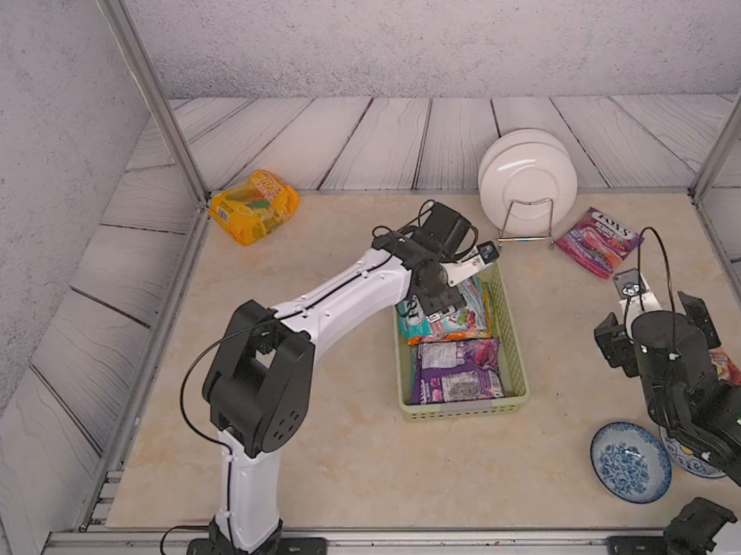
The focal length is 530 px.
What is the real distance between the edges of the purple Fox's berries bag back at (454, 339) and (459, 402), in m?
0.11
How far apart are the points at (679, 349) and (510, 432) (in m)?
0.44
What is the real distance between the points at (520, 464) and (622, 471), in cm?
15.9
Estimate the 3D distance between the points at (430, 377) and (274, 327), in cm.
41.7
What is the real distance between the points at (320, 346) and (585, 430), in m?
0.55
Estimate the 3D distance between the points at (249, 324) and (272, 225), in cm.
66.3
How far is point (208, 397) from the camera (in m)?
0.53
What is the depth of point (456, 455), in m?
0.85
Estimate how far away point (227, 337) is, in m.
0.52
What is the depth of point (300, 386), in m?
0.50
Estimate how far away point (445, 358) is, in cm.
90.4
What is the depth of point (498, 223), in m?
1.09
